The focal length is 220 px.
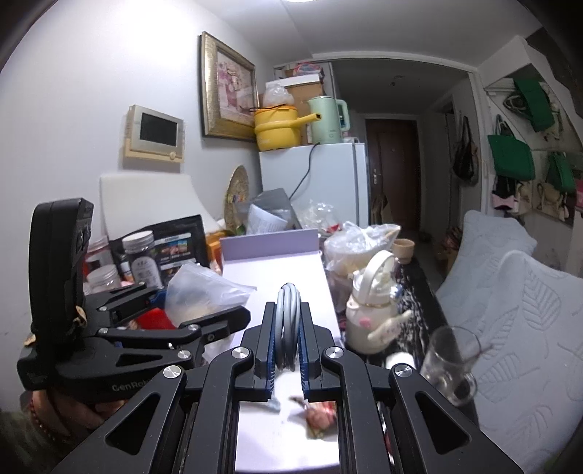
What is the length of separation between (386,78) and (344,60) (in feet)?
2.002

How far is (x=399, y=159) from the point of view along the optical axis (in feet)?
10.320

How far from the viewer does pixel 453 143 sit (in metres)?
1.995

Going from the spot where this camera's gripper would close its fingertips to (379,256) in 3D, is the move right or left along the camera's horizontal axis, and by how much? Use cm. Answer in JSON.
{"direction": "right", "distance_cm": 14.7}

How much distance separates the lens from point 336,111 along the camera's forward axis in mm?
907

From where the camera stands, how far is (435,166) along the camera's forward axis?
259.4cm

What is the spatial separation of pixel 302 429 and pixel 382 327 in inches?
8.08

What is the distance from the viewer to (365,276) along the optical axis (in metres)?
0.328

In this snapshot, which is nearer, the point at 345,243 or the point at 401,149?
the point at 345,243

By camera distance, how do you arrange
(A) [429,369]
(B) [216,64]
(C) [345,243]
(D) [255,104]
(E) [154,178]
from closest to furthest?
(A) [429,369] → (C) [345,243] → (E) [154,178] → (B) [216,64] → (D) [255,104]

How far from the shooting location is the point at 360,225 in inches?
39.80

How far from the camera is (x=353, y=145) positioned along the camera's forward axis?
896 mm

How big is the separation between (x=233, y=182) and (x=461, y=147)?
6.874 feet

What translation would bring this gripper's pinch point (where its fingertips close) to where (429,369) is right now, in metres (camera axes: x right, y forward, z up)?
(0.203, 0.109, -0.135)

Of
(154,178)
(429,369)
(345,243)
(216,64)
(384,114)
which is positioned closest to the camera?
(429,369)

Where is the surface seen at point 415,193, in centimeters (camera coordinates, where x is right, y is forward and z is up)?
(215.7, 322.9, 92.8)

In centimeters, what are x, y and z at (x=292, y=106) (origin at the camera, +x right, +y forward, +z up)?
(2.5, 90.0, 66.5)

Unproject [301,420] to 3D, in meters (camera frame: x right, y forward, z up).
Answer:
(0.023, 0.262, -0.254)

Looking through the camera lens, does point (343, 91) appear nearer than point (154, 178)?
No

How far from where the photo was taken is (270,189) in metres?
1.070

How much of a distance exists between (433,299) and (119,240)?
2.589ft

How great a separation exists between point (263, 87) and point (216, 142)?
66.0cm

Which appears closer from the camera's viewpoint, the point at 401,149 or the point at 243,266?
the point at 243,266

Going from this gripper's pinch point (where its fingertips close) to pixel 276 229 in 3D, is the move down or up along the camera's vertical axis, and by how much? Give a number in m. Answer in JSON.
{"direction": "up", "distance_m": 0.089}

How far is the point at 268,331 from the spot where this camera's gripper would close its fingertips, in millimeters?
37

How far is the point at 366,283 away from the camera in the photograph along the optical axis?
0.327 meters

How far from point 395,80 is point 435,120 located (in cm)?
125.8
